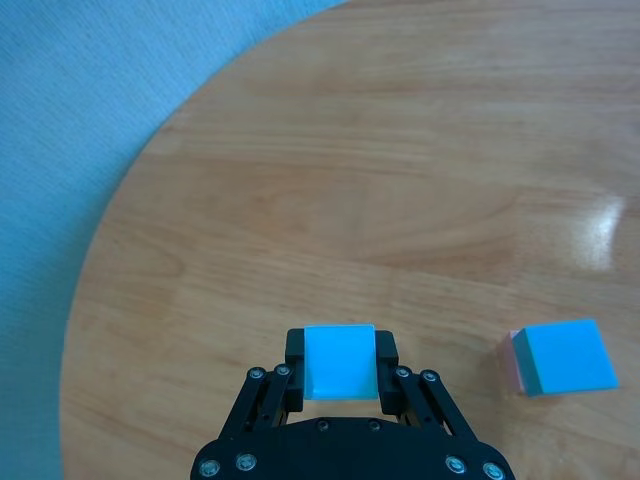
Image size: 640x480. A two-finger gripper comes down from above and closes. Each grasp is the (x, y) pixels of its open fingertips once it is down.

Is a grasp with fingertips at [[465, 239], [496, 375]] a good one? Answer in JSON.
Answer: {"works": false, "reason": "slips"}

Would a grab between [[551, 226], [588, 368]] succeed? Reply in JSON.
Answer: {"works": false, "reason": "finger_hits_object"}

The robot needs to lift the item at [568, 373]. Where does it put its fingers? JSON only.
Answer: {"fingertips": [[468, 364], [638, 356]]}

